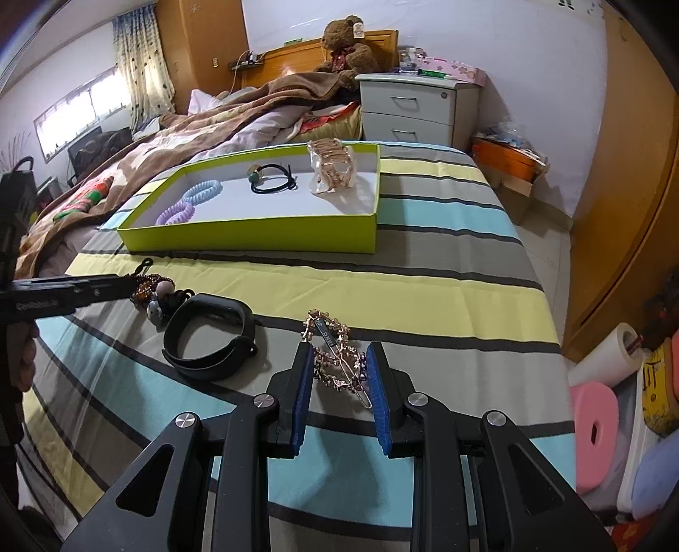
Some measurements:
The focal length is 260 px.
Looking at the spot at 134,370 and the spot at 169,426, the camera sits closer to the spot at 169,426.
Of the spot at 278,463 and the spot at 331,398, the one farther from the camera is the spot at 331,398.
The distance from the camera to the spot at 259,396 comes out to 78 mm.
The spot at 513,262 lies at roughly 169 mm from the camera.
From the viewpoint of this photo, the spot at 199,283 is 185 mm away.
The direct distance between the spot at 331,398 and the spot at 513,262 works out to 164 mm.
